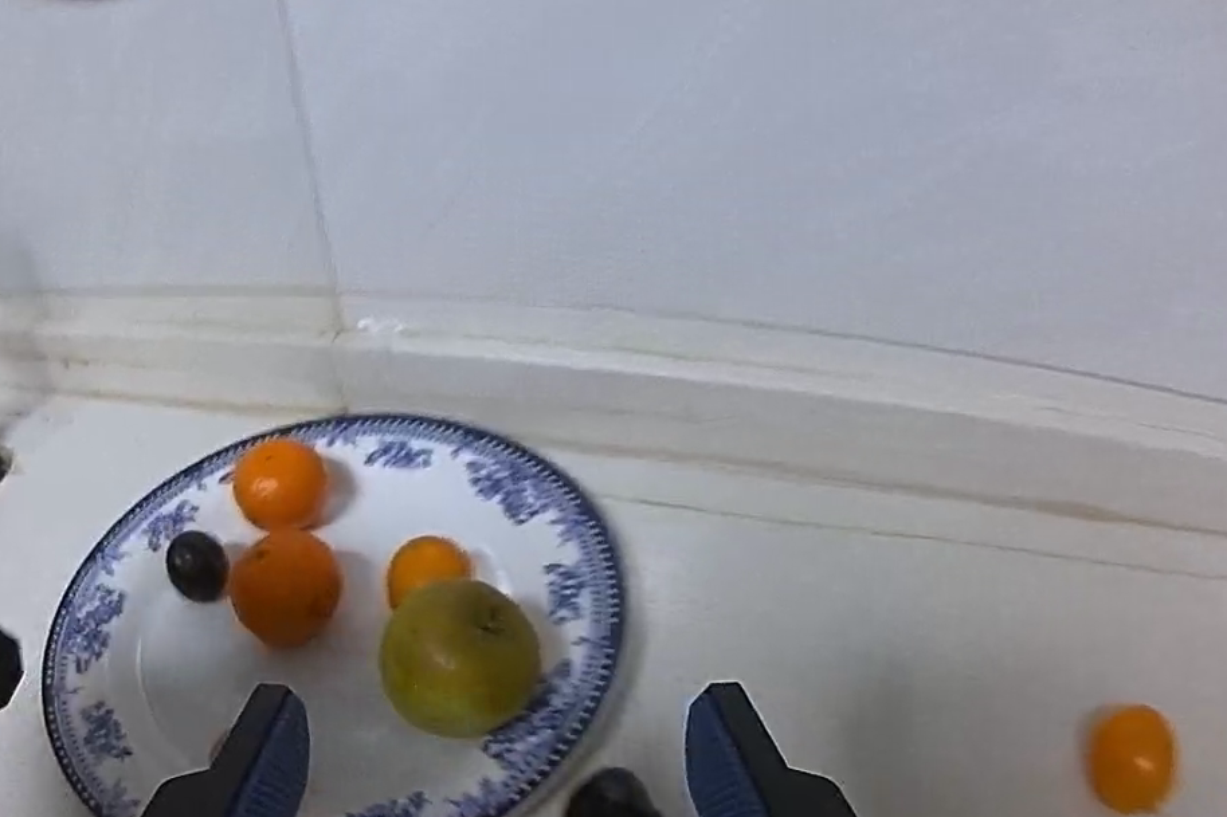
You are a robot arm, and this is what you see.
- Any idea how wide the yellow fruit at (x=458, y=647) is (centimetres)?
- About 4.7 centimetres.
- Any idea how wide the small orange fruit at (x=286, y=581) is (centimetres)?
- About 4.1 centimetres.
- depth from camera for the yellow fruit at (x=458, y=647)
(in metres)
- About 0.235 metres.
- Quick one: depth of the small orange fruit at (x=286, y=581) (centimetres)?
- About 27.8 centimetres.
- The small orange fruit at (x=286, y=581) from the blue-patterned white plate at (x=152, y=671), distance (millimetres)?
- About 67 millimetres.
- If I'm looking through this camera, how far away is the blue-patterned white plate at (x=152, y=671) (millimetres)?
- About 283 millimetres.
